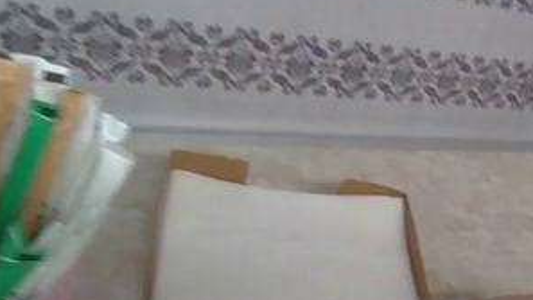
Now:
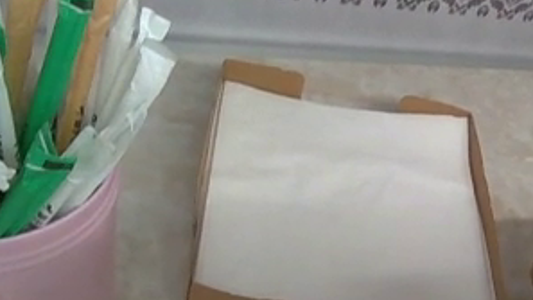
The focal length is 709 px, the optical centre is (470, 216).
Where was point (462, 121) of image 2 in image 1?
[398, 201]
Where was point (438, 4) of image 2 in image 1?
[375, 92]
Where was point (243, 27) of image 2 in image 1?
[189, 117]
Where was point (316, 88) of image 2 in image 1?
[260, 174]
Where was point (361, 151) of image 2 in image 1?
[303, 232]
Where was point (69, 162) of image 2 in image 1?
[38, 254]
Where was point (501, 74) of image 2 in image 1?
[436, 155]
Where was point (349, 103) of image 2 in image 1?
[291, 186]
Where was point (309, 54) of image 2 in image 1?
[253, 141]
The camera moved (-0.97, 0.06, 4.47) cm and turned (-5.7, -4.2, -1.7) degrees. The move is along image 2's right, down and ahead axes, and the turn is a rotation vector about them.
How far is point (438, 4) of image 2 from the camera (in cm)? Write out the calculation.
Match in image 1: (375, 92)
Lens distortion: small
With the camera's turn undone = (375, 92) rotated by (5.7, 4.2, 1.7) degrees = (431, 17)
Parallax in y = 17 − 4 = 13 px
Pixels from centre = 17 − 216 = -199 px
Depth = (focal length × move down − pixels from centre × move ahead) / parallax = (709 × 0.06 − (-199) × 4.47) / 13 = (42.54 − (-889.53)) / 13 = 932.07 / 13 = 71.7 cm
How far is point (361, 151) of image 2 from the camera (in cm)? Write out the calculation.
Match in image 1: (303, 232)
Lens distortion: small
With the camera's turn undone = (303, 232) rotated by (5.7, 4.2, 1.7) degrees = (357, 157)
Parallax in y = 157 − 151 = 6 px, too small to triangulate
Depth ≈ 54.8 cm
